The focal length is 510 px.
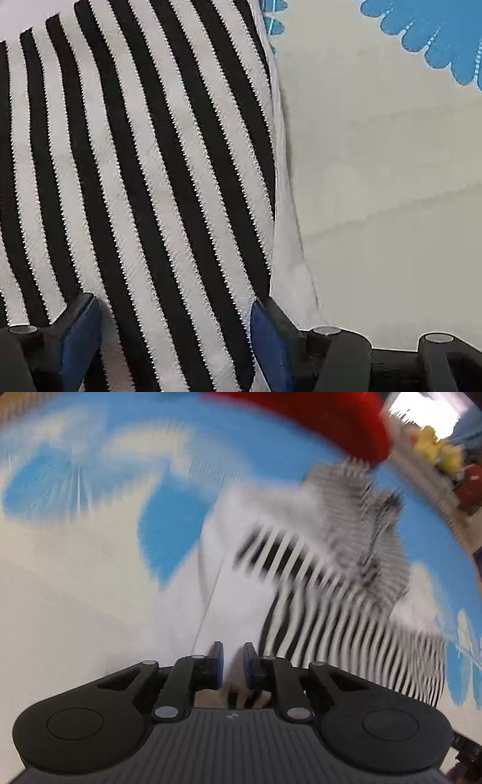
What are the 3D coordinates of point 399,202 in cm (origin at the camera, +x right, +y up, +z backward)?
(6.1, -0.2, -18.9)

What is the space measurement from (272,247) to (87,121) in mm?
92

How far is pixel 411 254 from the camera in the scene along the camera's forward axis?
0.180m

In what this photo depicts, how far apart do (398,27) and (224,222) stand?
0.132 m

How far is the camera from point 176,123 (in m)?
0.201

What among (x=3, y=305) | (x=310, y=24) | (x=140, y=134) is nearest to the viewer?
(x=3, y=305)

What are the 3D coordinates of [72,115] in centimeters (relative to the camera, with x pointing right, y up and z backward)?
(-7.1, 3.4, -20.5)

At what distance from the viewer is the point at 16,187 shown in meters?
0.192

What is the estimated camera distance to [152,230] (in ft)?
0.602

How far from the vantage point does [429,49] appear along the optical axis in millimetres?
225

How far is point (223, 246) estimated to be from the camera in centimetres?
18.1

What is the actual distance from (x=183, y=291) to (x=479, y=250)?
112 millimetres

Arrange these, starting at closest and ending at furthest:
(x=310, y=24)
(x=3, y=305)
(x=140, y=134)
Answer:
(x=3, y=305)
(x=140, y=134)
(x=310, y=24)

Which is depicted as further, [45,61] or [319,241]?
[45,61]

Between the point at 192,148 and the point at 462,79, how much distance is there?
0.424 feet

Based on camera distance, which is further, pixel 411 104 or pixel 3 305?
pixel 411 104

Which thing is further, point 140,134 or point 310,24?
point 310,24

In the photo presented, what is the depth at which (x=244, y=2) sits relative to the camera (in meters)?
0.227

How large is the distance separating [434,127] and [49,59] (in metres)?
0.174

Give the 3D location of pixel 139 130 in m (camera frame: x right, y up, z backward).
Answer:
(-0.041, 0.026, -0.201)

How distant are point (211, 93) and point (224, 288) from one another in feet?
0.265

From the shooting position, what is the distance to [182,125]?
0.201 m

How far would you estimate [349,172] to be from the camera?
0.196 m
